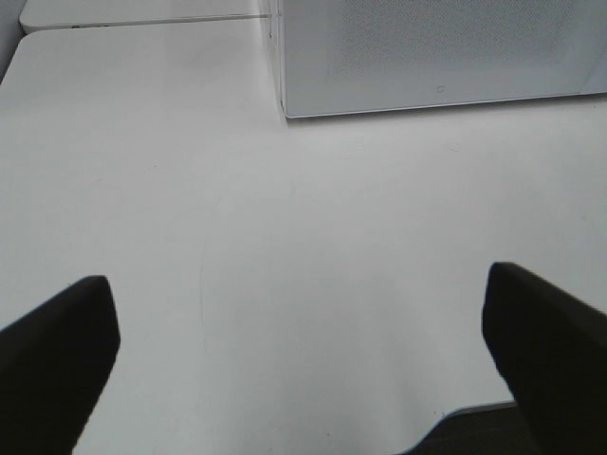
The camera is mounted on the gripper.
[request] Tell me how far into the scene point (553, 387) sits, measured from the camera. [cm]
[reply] 9.6
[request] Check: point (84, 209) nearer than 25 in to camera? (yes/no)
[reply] Yes.
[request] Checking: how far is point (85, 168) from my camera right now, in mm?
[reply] 501
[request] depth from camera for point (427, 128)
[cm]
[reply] 53.8
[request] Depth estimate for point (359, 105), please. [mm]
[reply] 529
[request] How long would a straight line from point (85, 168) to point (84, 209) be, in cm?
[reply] 5.9
